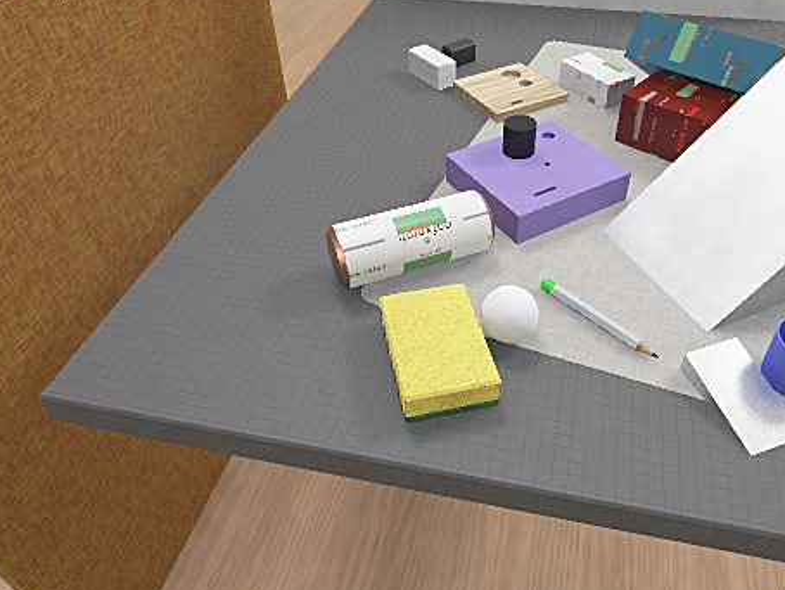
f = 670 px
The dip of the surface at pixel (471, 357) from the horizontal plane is 0°.
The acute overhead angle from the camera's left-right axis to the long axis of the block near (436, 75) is 57°.
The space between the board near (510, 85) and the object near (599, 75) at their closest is 1.8 cm.
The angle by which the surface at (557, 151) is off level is 0°.
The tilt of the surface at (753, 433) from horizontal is 13°.
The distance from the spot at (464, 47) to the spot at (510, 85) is 10.0 cm.
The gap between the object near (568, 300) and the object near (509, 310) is 3.5 cm.
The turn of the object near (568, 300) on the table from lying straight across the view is 51°.
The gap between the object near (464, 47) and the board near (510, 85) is 4.9 cm.
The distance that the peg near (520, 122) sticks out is 3.1 cm.
